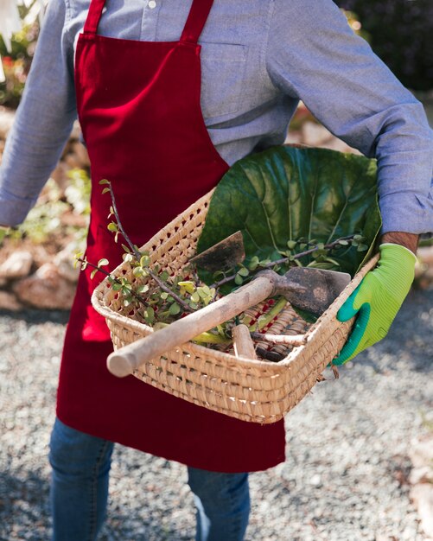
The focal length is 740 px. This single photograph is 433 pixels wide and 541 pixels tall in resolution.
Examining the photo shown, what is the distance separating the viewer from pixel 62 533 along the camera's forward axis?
71.6 inches

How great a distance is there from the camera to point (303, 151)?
61.5 inches

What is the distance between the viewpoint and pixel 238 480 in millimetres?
1679

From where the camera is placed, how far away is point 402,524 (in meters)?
2.30

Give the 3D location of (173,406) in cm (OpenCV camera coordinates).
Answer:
(-9, 28, 155)

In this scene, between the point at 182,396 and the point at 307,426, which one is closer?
the point at 182,396

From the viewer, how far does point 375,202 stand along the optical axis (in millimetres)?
1396

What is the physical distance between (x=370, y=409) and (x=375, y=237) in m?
1.80

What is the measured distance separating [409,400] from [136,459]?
1168 mm

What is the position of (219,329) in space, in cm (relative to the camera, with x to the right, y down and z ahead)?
(1, 10, 125)

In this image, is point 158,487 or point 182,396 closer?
point 182,396

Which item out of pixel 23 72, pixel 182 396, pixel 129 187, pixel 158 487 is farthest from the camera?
pixel 23 72

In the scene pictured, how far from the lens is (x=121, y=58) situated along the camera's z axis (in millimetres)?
1449

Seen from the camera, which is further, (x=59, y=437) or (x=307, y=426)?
(x=307, y=426)

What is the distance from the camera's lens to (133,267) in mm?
1347

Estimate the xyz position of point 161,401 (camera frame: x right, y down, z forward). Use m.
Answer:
(-0.12, 0.27, 1.56)

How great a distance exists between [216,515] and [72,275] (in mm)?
2211

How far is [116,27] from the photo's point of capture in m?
1.48

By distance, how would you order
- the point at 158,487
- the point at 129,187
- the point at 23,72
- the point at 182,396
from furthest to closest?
the point at 23,72, the point at 158,487, the point at 129,187, the point at 182,396

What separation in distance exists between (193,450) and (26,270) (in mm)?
2425

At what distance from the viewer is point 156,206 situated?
150 cm

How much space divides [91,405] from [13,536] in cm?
91

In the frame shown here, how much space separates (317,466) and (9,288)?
193 centimetres
